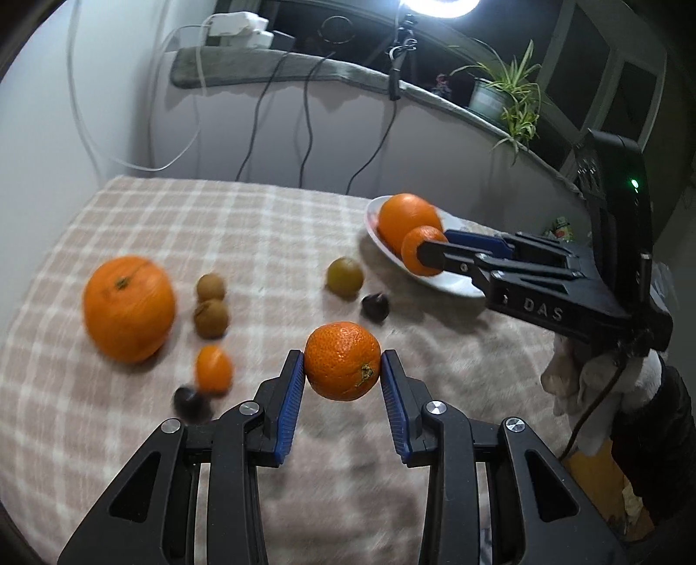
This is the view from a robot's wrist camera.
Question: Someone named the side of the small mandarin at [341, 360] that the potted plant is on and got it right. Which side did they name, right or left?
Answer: right

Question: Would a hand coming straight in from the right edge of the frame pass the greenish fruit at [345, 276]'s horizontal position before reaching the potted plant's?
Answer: no

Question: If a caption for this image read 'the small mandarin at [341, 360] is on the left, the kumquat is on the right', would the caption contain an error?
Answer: yes

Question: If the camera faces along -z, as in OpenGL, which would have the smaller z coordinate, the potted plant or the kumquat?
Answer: the potted plant

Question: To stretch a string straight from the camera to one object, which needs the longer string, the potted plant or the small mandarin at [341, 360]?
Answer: the potted plant

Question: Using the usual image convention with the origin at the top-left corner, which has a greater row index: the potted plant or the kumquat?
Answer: the kumquat

